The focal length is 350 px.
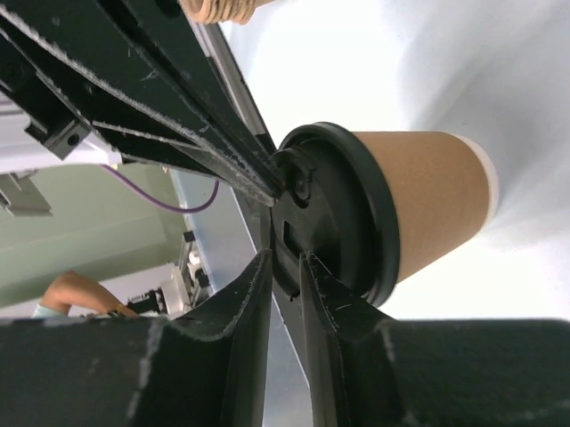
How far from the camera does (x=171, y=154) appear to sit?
157mm

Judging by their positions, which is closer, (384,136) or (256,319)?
(256,319)

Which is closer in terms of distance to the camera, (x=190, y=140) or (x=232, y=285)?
(x=232, y=285)

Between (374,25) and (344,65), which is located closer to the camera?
(374,25)

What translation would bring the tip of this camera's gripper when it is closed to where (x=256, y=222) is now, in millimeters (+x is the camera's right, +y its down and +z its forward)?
(-41, -7, 316)

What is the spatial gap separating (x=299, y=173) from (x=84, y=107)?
0.086m

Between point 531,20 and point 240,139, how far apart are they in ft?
0.442

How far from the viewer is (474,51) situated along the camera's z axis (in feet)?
0.561

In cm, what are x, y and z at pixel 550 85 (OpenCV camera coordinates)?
(11.1, -5.5, 14.7)

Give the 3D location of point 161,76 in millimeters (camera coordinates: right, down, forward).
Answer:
(-42, -45, 113)

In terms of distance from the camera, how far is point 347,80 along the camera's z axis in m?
0.256

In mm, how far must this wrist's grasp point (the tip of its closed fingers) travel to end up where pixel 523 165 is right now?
120

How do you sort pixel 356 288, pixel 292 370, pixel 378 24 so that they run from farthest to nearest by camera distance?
1. pixel 292 370
2. pixel 378 24
3. pixel 356 288

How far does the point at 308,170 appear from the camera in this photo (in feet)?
0.447

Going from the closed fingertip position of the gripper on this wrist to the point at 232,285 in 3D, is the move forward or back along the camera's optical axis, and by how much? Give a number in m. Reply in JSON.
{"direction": "back", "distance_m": 0.048}

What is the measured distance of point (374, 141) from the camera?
143mm

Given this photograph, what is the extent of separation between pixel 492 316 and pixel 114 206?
1725mm

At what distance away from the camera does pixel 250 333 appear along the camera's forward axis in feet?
0.227

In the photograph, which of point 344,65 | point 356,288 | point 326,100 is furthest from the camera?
point 326,100

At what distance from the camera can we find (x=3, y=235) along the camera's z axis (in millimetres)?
1441

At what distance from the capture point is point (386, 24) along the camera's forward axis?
214 millimetres

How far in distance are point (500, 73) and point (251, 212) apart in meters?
0.349

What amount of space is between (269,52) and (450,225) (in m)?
0.270

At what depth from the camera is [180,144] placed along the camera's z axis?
0.138m

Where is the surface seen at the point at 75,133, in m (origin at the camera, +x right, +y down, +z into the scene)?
(-0.093, -0.036, 0.149)

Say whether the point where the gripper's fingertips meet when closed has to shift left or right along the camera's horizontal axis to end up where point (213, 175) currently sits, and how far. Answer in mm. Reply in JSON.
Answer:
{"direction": "left", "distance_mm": 33}

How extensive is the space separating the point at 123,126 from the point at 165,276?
6.987ft
